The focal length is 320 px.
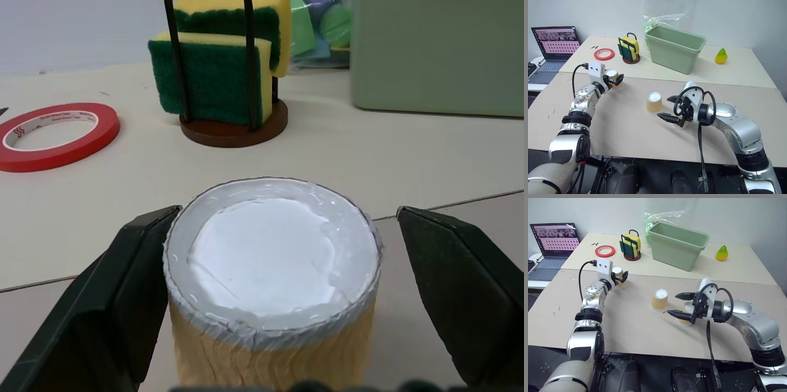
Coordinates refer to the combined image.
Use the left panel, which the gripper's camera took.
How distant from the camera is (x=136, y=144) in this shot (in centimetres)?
29.3

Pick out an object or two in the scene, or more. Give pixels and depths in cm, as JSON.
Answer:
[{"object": "cup", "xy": [274, 278], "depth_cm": 7.0}]

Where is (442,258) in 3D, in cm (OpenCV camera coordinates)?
(4.3, 1.5, 7.7)

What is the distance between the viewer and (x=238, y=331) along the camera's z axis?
0.061m

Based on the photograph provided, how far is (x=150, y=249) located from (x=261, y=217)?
2.8cm

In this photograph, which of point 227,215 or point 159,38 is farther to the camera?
point 159,38

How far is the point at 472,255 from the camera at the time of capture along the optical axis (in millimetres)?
68

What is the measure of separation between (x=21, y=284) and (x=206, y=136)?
0.168 m

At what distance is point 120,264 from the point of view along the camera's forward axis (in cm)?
6.5

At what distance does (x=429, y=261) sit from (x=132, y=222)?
0.075m

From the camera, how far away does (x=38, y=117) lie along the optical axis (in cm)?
32.1

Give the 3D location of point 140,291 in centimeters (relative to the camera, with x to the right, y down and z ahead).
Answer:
(-2.6, 2.0, 6.8)

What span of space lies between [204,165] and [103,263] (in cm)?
20.1

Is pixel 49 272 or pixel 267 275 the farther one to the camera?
pixel 49 272

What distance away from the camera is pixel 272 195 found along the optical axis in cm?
9.0

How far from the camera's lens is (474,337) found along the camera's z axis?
65 mm

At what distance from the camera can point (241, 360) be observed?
65mm

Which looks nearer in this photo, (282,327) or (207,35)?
(282,327)
